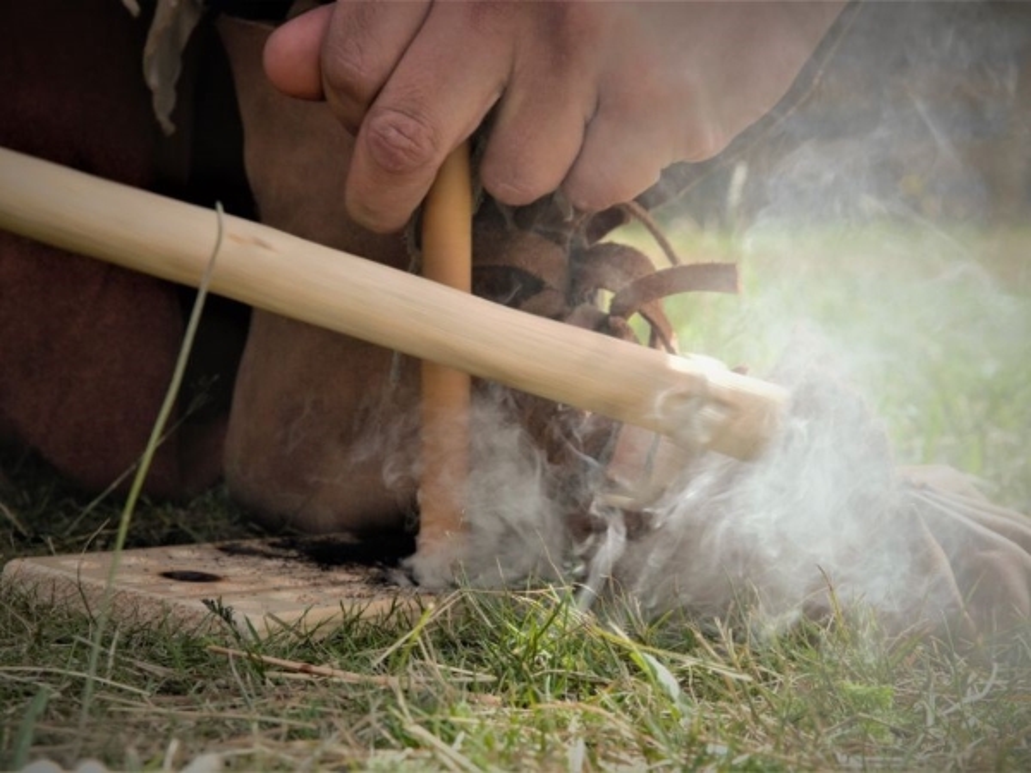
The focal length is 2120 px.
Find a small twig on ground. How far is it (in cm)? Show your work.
Location: (308, 667)
Endpoints: (208, 648), (399, 684)
Apparent size = sqrt((399 - 208)^2 + (684 - 648)^2) = 194 px
True size: about 4.7 cm
Distance from the camera = focal length * true size / apparent size = 2120 * 4.7 / 194 = 51.4 cm
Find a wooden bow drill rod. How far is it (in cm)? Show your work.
Location: (447, 380)
Endpoints: (440, 562), (464, 143)
Apparent size = sqrt((464 - 440)^2 + (562 - 143)^2) = 420 px
True size: about 12.2 cm
Distance from the camera = focal length * true size / apparent size = 2120 * 12.2 / 420 = 61.6 cm
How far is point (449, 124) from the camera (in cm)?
58.7
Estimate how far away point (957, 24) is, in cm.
78.9
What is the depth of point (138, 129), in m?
0.717
